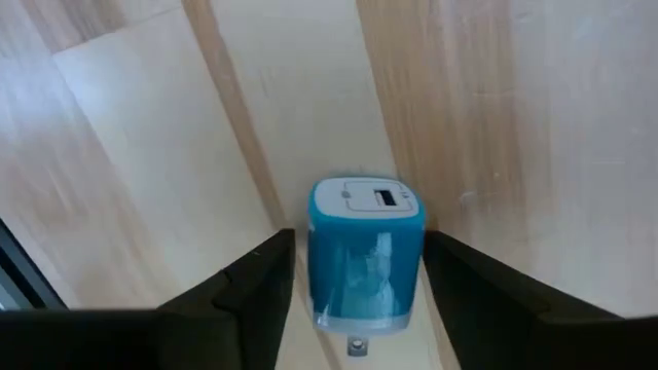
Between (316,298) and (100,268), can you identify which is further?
(100,268)

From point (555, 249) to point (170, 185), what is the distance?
0.377ft

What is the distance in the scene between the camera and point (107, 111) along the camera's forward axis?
0.300ft

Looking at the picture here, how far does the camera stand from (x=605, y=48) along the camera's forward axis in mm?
76

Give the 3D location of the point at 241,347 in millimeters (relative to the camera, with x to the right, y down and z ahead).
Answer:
(-16, 29, 61)

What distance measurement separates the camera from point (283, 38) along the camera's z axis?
0.081m

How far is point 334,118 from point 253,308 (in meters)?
0.050

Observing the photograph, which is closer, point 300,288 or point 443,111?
point 443,111

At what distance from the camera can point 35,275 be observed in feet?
0.378

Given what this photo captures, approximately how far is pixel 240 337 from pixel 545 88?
88 mm

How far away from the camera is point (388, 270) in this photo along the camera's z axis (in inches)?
2.88

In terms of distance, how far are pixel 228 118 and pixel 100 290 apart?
0.080 m

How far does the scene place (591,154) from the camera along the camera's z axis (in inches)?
3.40

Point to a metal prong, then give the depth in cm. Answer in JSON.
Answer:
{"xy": [355, 345], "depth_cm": 8.8}

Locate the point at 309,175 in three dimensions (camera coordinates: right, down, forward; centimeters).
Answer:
(-0.6, -0.3, 9.4)

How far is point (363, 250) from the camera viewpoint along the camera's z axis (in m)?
0.072

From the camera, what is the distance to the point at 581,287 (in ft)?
0.336
